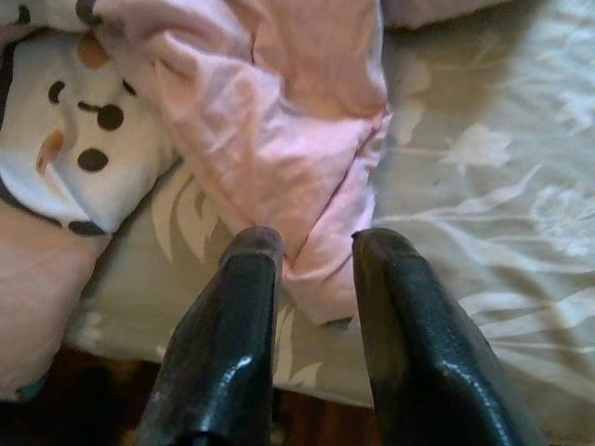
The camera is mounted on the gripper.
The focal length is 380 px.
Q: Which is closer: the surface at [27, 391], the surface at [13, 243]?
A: Out of the surface at [27, 391] and the surface at [13, 243], closest to the camera is the surface at [13, 243].
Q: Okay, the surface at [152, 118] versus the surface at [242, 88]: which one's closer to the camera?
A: Measured from the camera, the closer of the surface at [152, 118] and the surface at [242, 88] is the surface at [242, 88].
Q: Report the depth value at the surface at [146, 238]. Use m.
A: From the viewpoint of this photo, the surface at [146, 238] is 0.253 m away.
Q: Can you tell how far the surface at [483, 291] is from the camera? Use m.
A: The surface at [483, 291] lies at roughly 0.257 m from the camera.
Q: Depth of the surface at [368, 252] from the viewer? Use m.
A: Seen from the camera, the surface at [368, 252] lies at a depth of 0.089 m.
